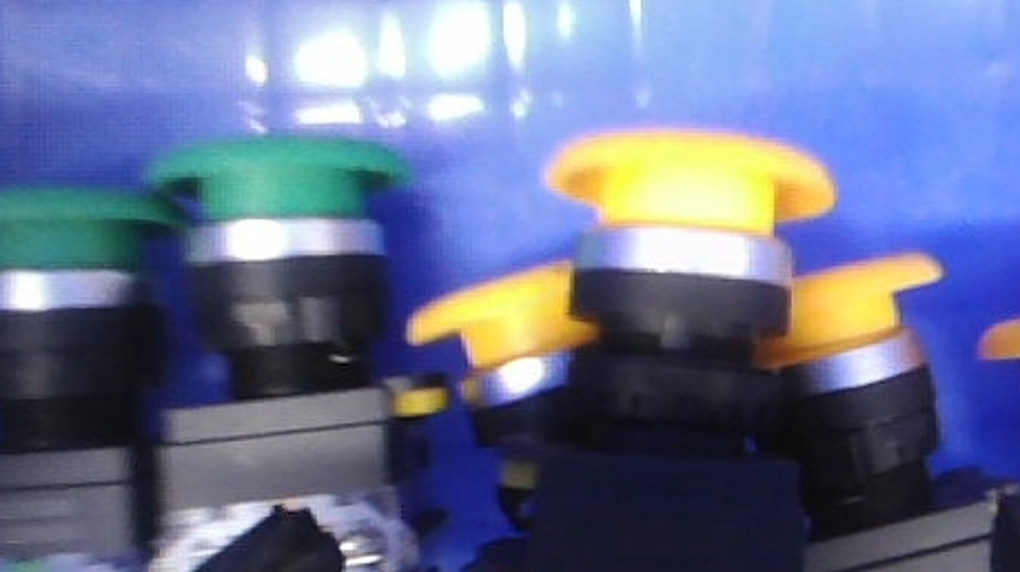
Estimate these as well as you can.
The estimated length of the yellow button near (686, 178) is 4 centimeters.
